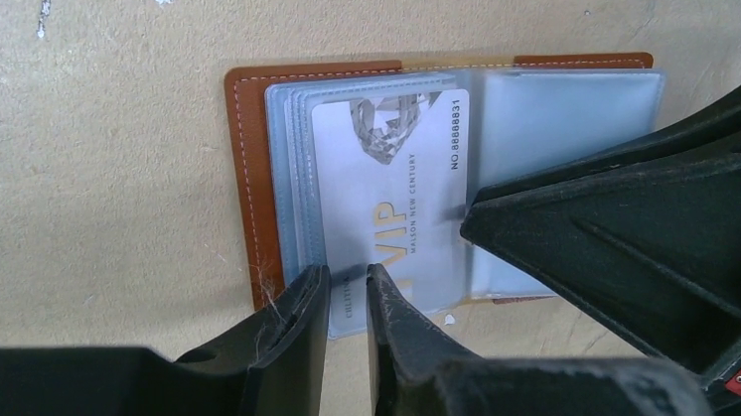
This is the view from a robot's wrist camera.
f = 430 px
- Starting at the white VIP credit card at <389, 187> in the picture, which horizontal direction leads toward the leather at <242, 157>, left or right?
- Left.
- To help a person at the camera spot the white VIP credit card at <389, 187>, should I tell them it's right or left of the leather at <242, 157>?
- Right.
